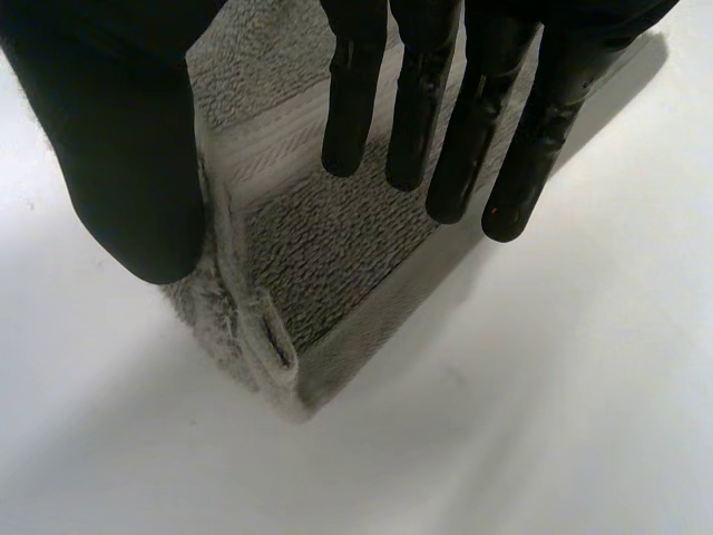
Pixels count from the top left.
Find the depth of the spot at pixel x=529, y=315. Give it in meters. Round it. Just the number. 0.20
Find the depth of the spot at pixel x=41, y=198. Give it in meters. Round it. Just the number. 0.18
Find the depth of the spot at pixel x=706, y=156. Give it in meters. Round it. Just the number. 0.27
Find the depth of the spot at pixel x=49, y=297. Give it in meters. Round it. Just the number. 0.17
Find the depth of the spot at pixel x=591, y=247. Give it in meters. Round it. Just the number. 0.21
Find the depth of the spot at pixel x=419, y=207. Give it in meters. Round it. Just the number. 0.19
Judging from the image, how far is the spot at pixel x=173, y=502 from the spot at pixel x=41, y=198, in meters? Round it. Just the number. 0.13
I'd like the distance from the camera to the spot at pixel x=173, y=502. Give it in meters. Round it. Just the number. 0.16
